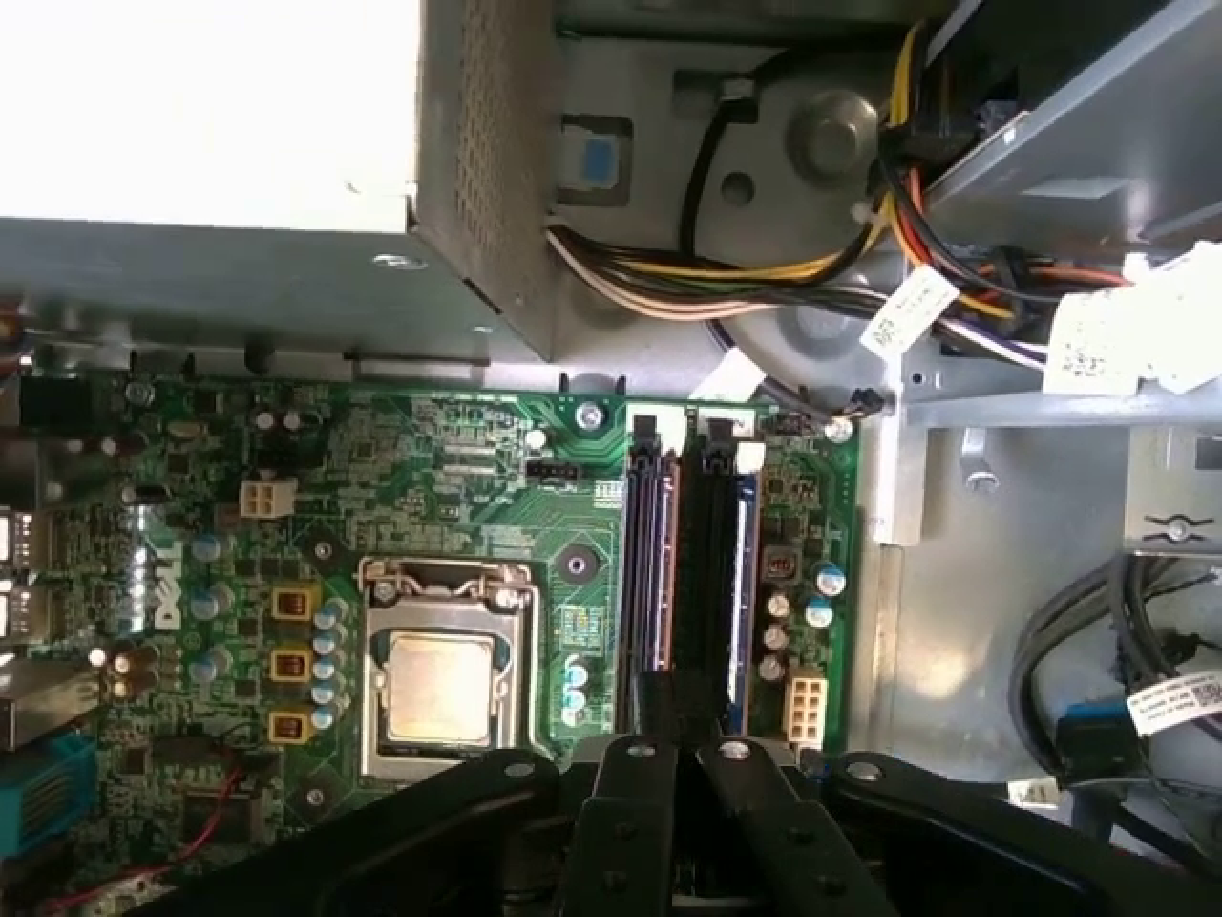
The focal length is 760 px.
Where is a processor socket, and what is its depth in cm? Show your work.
Location: (447, 629)
Endpoints: (363, 669), (531, 669)
Apparent span = 531 - 363 = 168 px
Actual span ~ 4.9 cm
Distance from the camera = focal length * actual span / apparent span = 760 * 4.9 / 168 = 22.2 cm
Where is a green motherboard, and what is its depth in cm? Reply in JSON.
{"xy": [235, 549], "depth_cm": 22.2}
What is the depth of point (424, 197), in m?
0.08
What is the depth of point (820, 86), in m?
0.22
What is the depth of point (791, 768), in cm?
11.4
